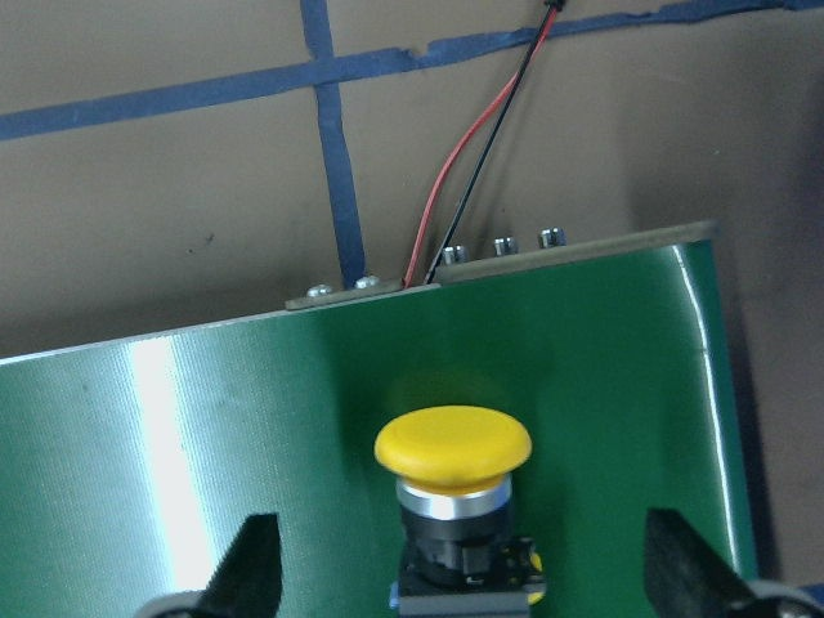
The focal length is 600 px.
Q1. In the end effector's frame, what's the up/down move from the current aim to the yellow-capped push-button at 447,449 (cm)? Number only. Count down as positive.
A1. -2.1

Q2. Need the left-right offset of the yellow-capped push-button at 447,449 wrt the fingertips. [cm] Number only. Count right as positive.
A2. -0.3

